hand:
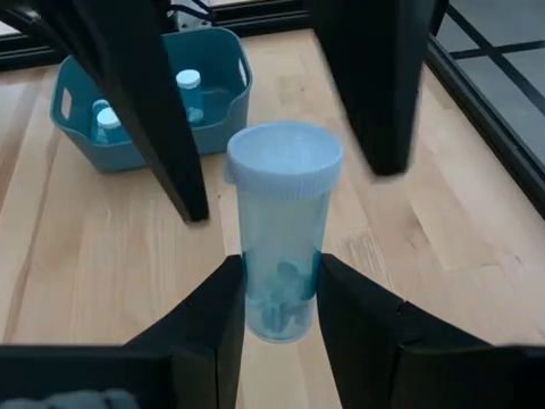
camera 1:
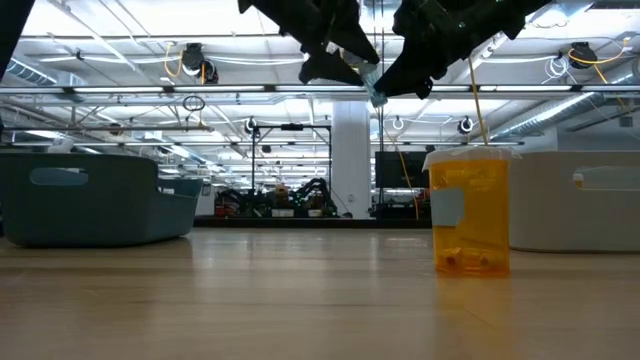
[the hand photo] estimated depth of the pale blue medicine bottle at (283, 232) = 3.3 inches.
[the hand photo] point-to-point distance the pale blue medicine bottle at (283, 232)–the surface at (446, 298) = 11.0 inches.
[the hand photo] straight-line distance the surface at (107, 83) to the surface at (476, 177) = 15.9 inches.
